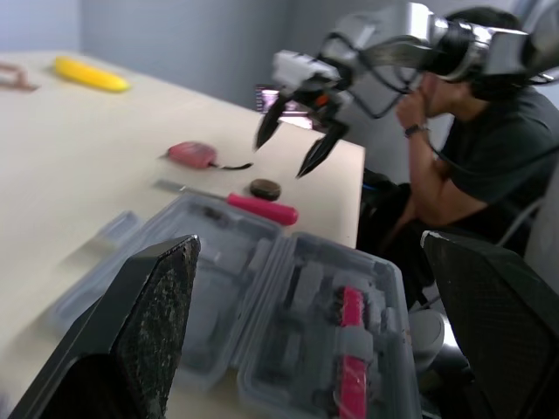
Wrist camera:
The point at (147, 240) is at a depth of 30.2 centimetres.
The point at (180, 302) appears at a camera distance of 8.5 centimetres.
In this image, the depth of the point at (483, 63) is roughly 38.4 centimetres.
Measured point to point, the point at (180, 302) and the point at (210, 212) are 28.8 centimetres apart.
The distance separating the point at (100, 267) and the point at (397, 344) is roughly 23.5 centimetres.
